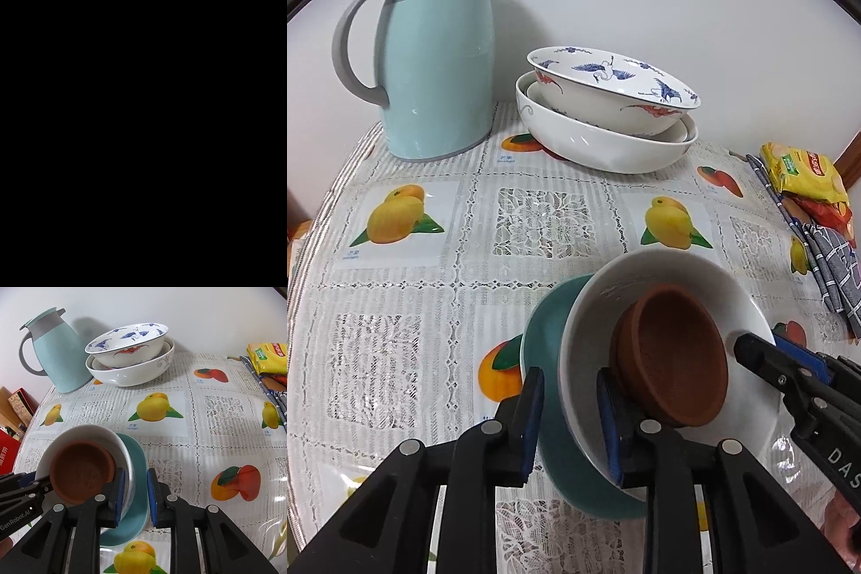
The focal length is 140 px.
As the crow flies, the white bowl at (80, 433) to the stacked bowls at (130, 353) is 153mm.
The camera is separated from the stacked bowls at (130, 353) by 203mm.
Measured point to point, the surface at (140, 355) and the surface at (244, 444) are 227mm apart.
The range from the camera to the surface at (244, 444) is 171mm.
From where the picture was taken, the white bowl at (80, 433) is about 147mm away.
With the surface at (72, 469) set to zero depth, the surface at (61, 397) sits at 184mm.
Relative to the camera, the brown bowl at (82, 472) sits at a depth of 133mm.
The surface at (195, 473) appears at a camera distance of 164mm.
